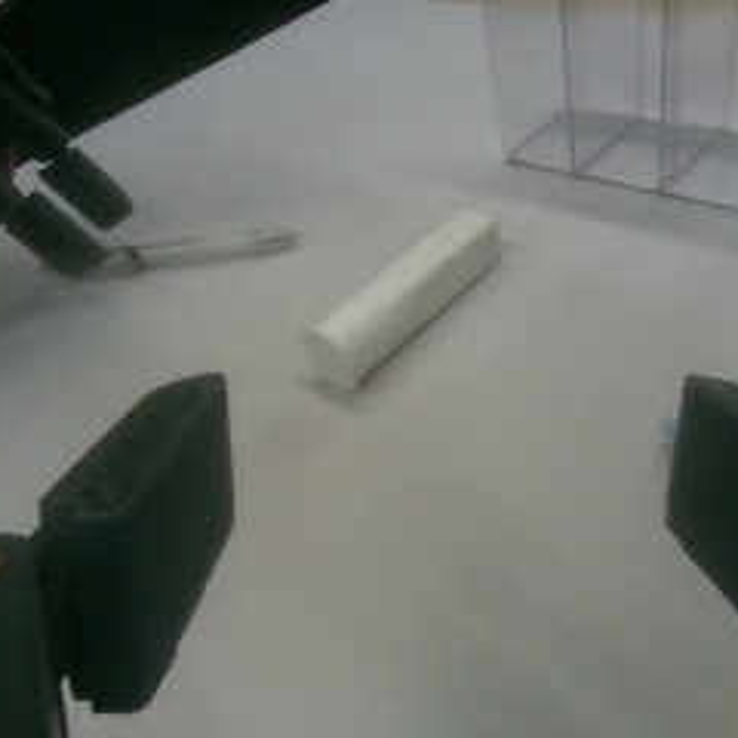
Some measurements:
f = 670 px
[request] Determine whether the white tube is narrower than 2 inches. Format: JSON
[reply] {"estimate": true}
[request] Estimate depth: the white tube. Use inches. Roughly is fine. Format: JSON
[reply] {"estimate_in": 10}
